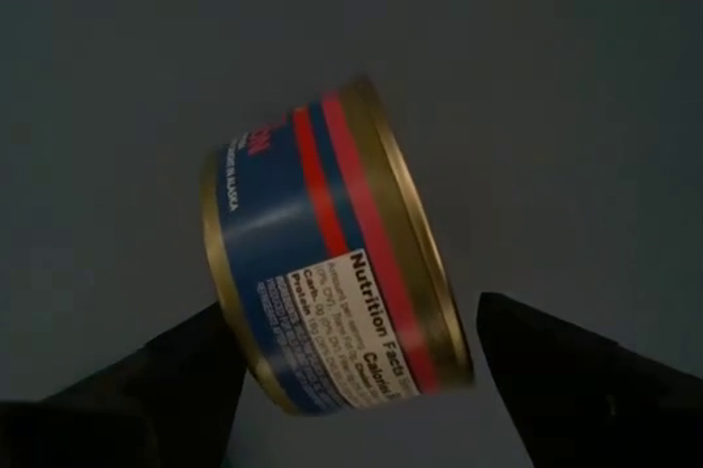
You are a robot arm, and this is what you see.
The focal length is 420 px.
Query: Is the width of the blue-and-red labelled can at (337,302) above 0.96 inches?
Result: Yes
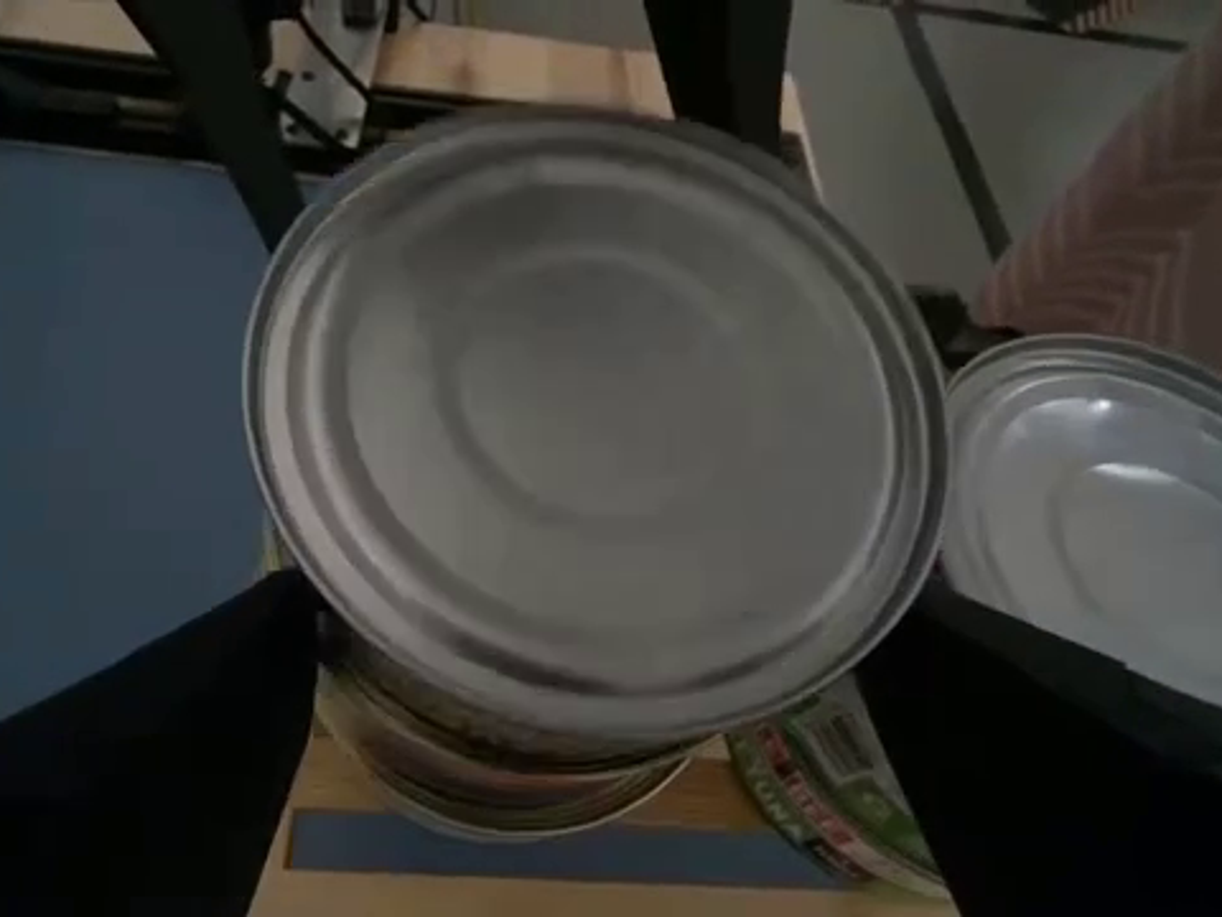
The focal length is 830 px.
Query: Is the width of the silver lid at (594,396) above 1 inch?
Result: Yes
